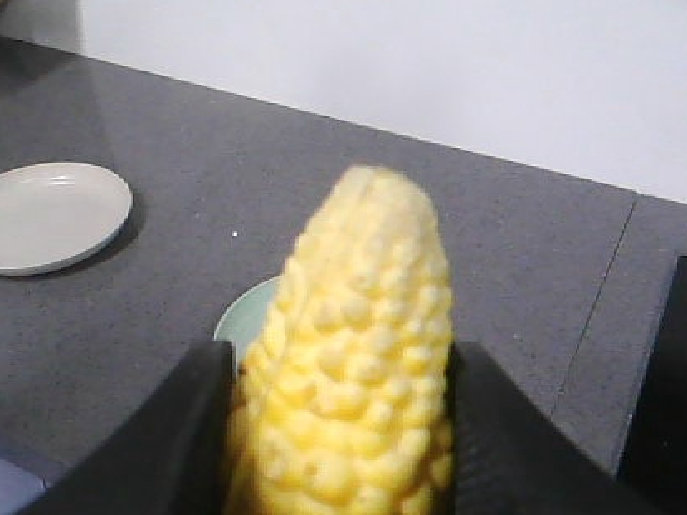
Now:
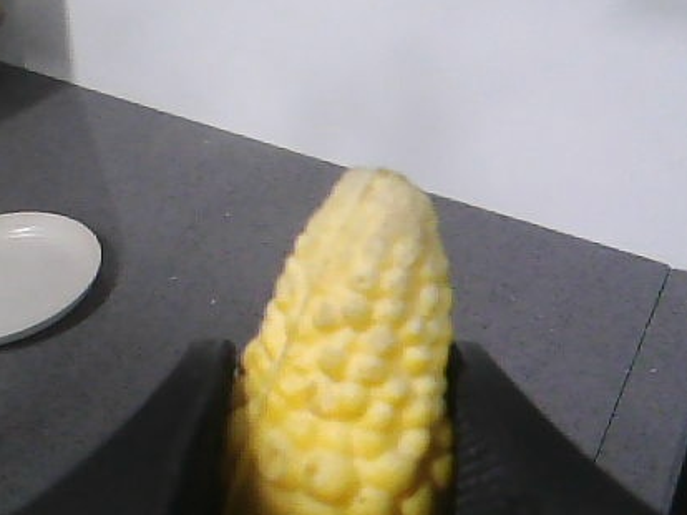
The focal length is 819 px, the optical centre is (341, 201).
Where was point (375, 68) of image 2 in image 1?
[371, 27]
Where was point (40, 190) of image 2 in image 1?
[64, 147]
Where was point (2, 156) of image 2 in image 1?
[24, 119]
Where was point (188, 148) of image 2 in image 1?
[197, 109]
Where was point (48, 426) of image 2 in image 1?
[100, 335]
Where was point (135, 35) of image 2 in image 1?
[143, 6]
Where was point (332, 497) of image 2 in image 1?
moved
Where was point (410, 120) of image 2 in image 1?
[403, 73]
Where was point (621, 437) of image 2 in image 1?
[601, 325]
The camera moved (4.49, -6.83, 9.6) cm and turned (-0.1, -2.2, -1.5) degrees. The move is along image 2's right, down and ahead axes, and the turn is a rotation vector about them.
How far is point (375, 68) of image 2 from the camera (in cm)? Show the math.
Same point in image 1: (371, 27)
Lens distortion: small
Without the rotation = (371, 27) rotated by (0.1, 2.2, 1.5) degrees = (407, 26)
Shift in y = 26 − 68 = -42 px
Pixels from centre = 26 − 201 = -175 px
Depth = (focal length × move down − pixels from centre × move ahead) / shift = (819 × (-6.83) − (-175) × 9.6) / (-42) = (-5593.77 − (-1680)) / (-42) = -3913.77 / (-42) = 93.2 cm
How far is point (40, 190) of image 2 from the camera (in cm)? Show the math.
Same point in image 1: (64, 147)
Lens distortion: small
Without the rotation = (64, 147) rotated by (0.1, 2.2, 1.5) degrees = (100, 139)
Shift in x = 100 − 40 = 60 px
Pixels from centre = 100 − 341 = -241 px
Depth = (focal length × move right − pixels from centre × move ahead) / shift = (819 × 4.49 − (-241) × 9.6) / 60 = (3677.31 − (-2313.6)) / 60 = 5990.91 / 60 = 99.8 cm
